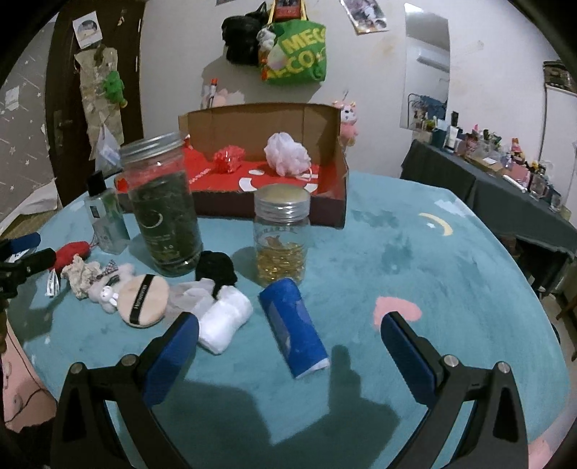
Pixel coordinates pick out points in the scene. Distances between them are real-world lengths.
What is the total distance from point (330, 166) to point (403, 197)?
15.4cm

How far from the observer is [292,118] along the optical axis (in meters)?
0.408

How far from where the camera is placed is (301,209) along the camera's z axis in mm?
149

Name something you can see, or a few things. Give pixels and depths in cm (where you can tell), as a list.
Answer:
- small jar [282,235]: 15.4 cm
- teal table cover [433,260]: 22.0 cm
- blue rolled cloth [294,327]: 13.9 cm
- white rolled cloth [224,323]: 13.7 cm
- tall jar [162,206]: 15.3 cm
- white mesh puff [287,153]

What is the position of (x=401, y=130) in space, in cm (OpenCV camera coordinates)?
(64.4, -68.7, 102.0)

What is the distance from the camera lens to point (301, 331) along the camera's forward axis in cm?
13.7

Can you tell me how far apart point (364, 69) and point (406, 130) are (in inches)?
16.85

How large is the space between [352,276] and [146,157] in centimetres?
20.0

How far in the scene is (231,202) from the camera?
25.7 cm

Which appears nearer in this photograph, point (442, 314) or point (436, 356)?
point (436, 356)

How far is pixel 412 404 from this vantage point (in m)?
0.102

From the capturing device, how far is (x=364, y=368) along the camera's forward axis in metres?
0.129

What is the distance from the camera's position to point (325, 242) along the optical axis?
0.794 feet

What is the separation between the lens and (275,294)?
161 millimetres

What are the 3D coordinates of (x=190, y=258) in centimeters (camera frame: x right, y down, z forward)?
(-9.3, 0.8, 19.5)

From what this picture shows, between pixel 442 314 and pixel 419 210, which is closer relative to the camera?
pixel 442 314

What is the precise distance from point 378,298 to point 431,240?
147mm

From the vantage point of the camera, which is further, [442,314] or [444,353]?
[442,314]
